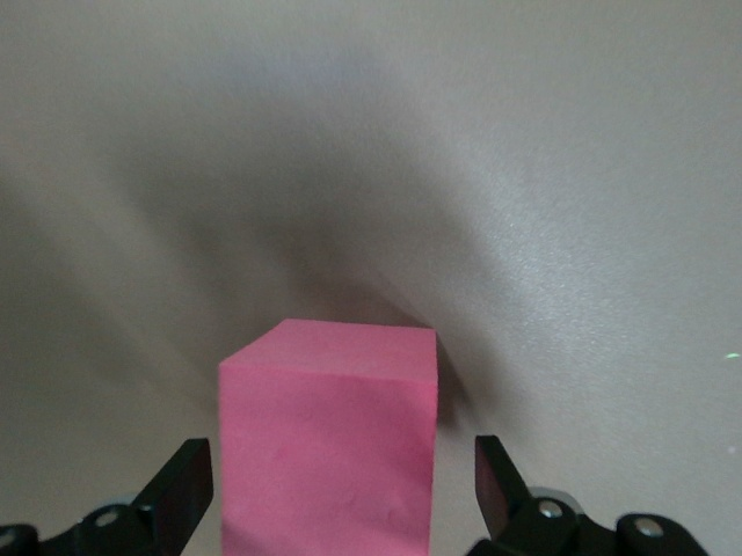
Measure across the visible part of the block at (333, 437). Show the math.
Physical size ~ 5.5 cm
Opposite edges: (220, 437), (434, 437)
Size in pixels = 434 - 220 = 214 px
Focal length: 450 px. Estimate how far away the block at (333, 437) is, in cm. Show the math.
Depth = focal length * physical size / size in pixels = 450 * 5.5 / 214 = 11.6 cm
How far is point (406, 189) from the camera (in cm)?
16.2
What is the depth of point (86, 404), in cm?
18.7
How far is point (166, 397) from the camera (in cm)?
18.3
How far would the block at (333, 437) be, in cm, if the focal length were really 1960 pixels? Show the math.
Depth = focal length * physical size / size in pixels = 1960 * 5.5 / 214 = 50.4 cm
